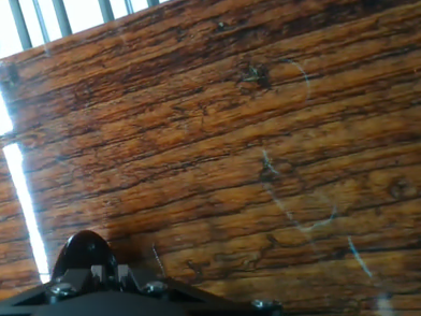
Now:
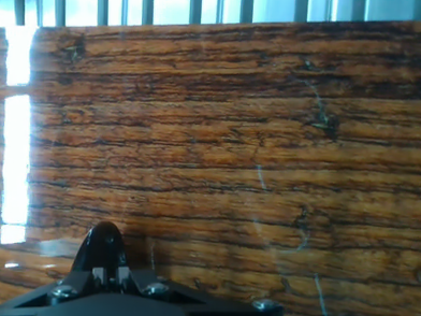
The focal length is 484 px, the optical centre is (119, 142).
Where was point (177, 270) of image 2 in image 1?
[169, 257]
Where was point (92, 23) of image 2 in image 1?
[19, 50]
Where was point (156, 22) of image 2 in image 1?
[74, 30]
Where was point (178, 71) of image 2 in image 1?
[109, 69]
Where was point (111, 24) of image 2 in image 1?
[35, 45]
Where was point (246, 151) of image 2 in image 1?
[194, 123]
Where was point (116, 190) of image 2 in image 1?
[89, 199]
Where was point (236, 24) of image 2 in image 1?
[146, 9]
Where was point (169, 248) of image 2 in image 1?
[155, 239]
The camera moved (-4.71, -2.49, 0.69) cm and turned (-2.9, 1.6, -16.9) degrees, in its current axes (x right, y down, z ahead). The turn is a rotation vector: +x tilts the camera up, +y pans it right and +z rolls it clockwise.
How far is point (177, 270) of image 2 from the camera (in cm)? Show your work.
Same point in image 1: (169, 257)
Lens distortion: small
With the camera's turn undone = (169, 257) rotated by (2.9, -1.6, 16.9) degrees = (124, 239)
Disparity in x = 124 − 177 = -53 px
Pixels from centre = 124 − 119 = 5 px
Depth = (focal length × move right − pixels from centre × move ahead) / disparity = (484 × (-4.71) − 5 × 0.69) / (-53) = (-2279.64 − 3.45) / (-53) = -2283.09 / (-53) = 43.1 cm
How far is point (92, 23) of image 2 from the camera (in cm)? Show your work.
Same point in image 1: (19, 50)
Lens distortion: small
With the camera's turn undone = (19, 50) rotated by (2.9, -1.6, 16.9) degrees = (39, -4)
Disparity in x = 39 − 92 = -53 px
Pixels from centre = 39 − 119 = -80 px
Depth = (focal length × move right − pixels from centre × move ahead) / disparity = (484 × (-4.71) − (-80) × 0.69) / (-53) = (-2279.64 − (-55.2)) / (-53) = -2224.44 / (-53) = 42.0 cm
